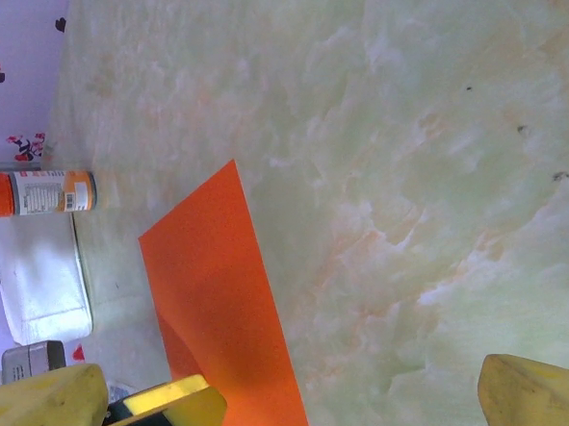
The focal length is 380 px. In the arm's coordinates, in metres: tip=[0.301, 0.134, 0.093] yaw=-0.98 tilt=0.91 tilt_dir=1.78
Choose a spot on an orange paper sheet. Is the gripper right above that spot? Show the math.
Orange paper sheet: pixel (220, 329)
Spot straight below the gripper: (451, 303)
Error right in the picture ≈ -0.173 m
Error up in the picture ≈ -0.061 m
Picture right, in the arm's axes = (cos(yaw), sin(yaw)) = (cos(-0.98), sin(-0.98)) = (0.557, -0.830)
Picture up, in the arm's axes = (-sin(yaw), cos(yaw)) = (0.830, 0.557)
Move = error right × picture right + error up × picture up = -0.173 × (0.557, -0.830) + (-0.061) × (0.830, 0.557) = (-0.147, 0.110) m
Target = tip + move = (0.301, 0.134) + (-0.147, 0.110) = (0.154, 0.244) m
Length of the move = √((-0.147)² + 0.110²) = 0.184 m
Lined up (within 0.02 m)? 0.184 ≥ 0.02, so no
